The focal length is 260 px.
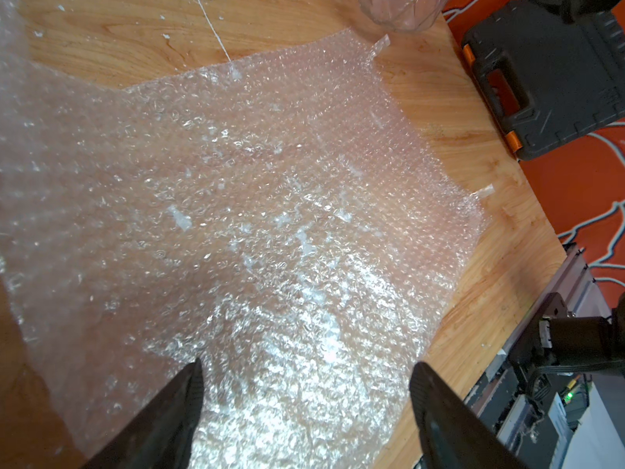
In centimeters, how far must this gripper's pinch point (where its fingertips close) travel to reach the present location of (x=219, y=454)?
10.0

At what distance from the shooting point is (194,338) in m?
0.16

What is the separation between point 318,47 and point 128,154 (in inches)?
9.53

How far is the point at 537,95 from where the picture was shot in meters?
0.47

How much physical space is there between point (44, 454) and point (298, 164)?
0.22m

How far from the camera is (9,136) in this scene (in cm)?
13.9

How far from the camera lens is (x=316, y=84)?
28.2cm

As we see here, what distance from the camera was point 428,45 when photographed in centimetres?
46.9

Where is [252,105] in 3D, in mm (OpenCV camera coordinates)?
(-53, -107, 230)

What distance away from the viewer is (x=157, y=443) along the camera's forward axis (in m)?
0.07

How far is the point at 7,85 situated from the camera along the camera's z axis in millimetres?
145

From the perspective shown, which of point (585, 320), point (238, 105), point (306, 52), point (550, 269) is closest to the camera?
point (238, 105)

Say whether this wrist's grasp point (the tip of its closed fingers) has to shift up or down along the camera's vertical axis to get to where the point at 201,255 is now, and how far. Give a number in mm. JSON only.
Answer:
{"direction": "up", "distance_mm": 35}

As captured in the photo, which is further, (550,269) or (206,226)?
(550,269)

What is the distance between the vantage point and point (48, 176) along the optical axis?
143mm

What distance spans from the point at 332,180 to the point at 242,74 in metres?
0.12

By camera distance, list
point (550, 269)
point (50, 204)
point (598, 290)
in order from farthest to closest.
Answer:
1. point (598, 290)
2. point (550, 269)
3. point (50, 204)

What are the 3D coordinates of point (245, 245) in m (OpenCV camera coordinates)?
(-0.049, 0.007, 0.191)

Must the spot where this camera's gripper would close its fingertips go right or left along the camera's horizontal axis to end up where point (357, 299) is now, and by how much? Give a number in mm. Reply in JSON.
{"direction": "right", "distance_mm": 40}

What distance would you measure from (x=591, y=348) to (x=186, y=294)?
43.9 cm

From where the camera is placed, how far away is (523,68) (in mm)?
483

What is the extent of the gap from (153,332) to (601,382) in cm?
62.5

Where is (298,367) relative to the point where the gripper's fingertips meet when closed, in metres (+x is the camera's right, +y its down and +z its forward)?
(-0.009, 0.039, 0.089)

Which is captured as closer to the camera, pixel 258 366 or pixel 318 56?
pixel 258 366

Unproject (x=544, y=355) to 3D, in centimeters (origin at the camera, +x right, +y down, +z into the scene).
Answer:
(28.8, 14.1, 33.4)

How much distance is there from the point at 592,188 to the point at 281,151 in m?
0.64
